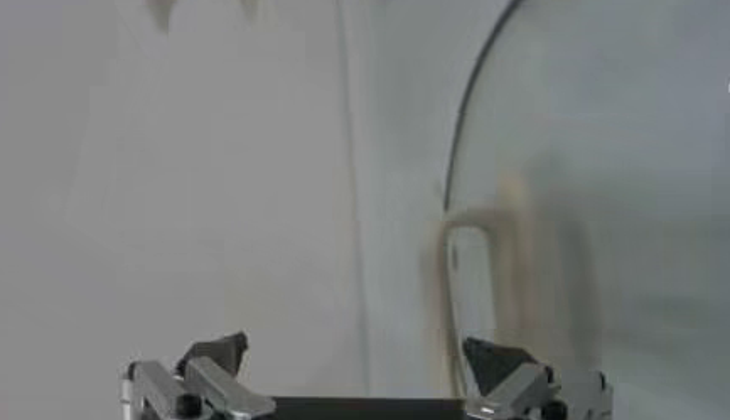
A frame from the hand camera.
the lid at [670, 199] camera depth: 0.208 metres
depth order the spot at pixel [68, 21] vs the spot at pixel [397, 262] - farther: the spot at pixel [68, 21]
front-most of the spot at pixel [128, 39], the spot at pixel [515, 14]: the spot at pixel [515, 14]
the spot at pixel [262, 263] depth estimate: 0.640 metres
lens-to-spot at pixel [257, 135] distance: 0.646 metres
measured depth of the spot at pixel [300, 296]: 0.648 metres
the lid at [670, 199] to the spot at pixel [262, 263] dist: 0.495 metres
